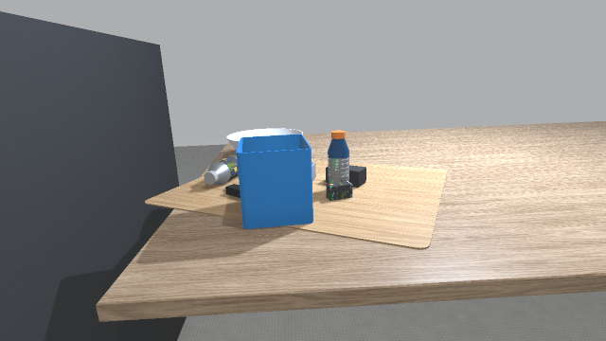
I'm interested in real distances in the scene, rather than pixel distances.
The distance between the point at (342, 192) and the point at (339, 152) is 8.4 centimeters.
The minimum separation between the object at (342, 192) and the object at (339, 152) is 0.6 centimeters.
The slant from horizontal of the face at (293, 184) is 90 degrees.
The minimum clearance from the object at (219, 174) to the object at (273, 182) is 11.0 centimeters.
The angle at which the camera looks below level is 16 degrees.
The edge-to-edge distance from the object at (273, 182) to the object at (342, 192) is 4.4 centimeters.
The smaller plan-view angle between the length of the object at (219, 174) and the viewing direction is 19 degrees.
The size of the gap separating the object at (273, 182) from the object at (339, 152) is 5.8 centimeters.
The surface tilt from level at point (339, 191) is 90 degrees.
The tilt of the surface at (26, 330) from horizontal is 90 degrees.
